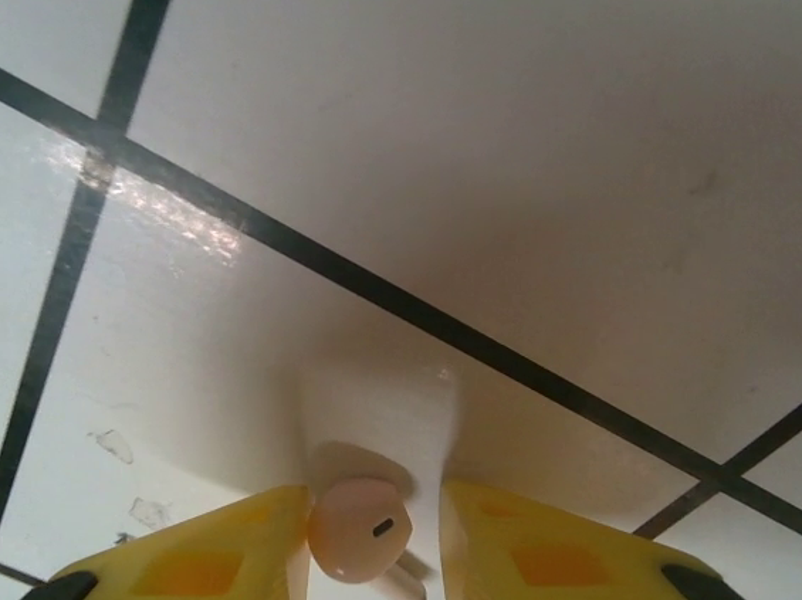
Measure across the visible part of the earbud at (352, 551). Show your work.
Physical span ≈ 1.5 cm
Opposite edges: (316, 559), (408, 540)
Apparent span = √((408 − 316)² + (559 − 540)²) = 94 px
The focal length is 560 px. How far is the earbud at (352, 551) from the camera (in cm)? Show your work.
Depth = focal length × physical span ÷ apparent span = 560 × 1.5 ÷ 94 = 8.9 cm
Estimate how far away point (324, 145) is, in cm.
6.7
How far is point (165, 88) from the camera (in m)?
0.065
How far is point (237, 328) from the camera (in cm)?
8.1
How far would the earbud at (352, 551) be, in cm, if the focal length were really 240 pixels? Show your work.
Depth = focal length × physical span ÷ apparent span = 240 × 1.5 ÷ 94 = 3.8 cm
